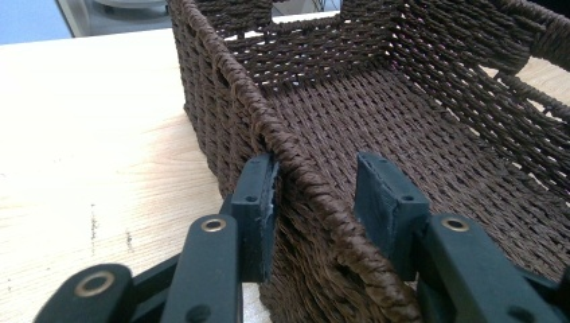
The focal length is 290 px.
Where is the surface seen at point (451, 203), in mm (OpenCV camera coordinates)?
(131, 33, 230)

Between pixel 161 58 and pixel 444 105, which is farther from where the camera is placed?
pixel 161 58

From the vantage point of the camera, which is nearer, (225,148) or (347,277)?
(347,277)

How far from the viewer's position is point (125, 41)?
366 mm

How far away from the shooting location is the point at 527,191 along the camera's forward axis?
0.788ft

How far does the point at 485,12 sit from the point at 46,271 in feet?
1.242

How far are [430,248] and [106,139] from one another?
0.267 m

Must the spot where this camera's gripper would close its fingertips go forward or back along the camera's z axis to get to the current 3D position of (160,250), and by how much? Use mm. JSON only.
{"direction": "forward", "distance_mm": 77}

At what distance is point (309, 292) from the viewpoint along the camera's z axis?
0.098 metres

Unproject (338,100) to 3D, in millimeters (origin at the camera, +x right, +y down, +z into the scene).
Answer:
(55, -65, 307)

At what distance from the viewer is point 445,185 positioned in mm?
242

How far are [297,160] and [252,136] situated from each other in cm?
3.2

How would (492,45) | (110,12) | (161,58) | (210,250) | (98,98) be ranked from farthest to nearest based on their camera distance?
(110,12), (161,58), (98,98), (492,45), (210,250)

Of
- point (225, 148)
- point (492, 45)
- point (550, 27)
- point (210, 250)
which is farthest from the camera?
point (492, 45)

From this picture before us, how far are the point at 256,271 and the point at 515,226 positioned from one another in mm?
231

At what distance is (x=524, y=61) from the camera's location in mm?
235

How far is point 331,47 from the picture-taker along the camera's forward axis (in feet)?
1.029

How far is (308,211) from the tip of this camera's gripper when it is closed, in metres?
0.029

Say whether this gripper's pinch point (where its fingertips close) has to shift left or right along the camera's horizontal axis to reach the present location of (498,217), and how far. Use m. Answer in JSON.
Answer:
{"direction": "right", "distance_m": 0.155}

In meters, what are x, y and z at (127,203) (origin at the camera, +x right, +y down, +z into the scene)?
(-0.115, 0.031, 0.211)

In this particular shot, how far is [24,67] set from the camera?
30.8 centimetres

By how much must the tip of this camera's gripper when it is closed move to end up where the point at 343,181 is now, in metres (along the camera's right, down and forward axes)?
(0.038, 0.008, 0.124)

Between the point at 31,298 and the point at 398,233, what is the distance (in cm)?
20.4

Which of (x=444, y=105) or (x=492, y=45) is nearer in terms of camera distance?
(x=492, y=45)

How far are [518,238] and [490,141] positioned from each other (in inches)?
3.83

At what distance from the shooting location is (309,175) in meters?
0.086

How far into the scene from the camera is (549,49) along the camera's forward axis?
0.729ft
